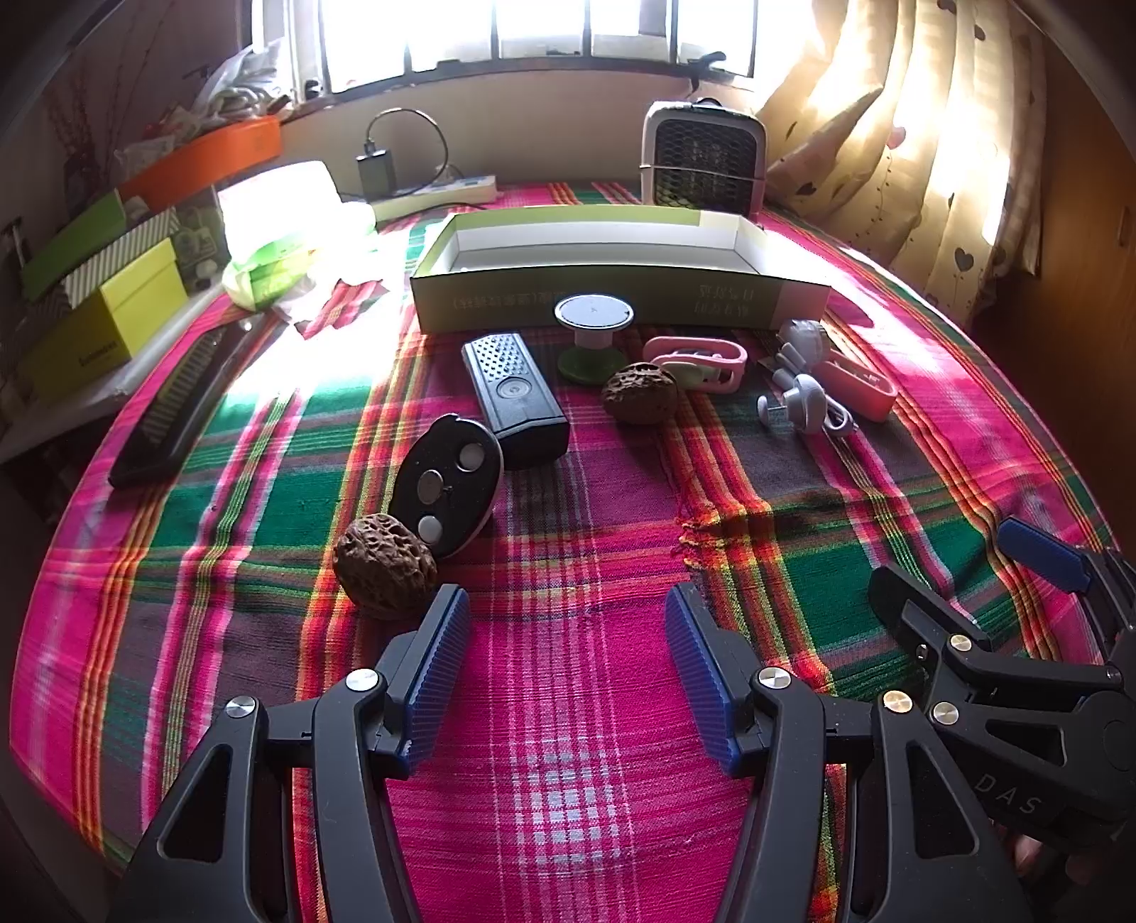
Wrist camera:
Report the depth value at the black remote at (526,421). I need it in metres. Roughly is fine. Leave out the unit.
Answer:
0.15
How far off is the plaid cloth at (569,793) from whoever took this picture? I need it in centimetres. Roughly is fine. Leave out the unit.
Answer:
9
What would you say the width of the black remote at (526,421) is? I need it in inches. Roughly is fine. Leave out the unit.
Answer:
1
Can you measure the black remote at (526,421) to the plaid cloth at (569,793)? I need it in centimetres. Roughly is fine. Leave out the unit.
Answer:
11
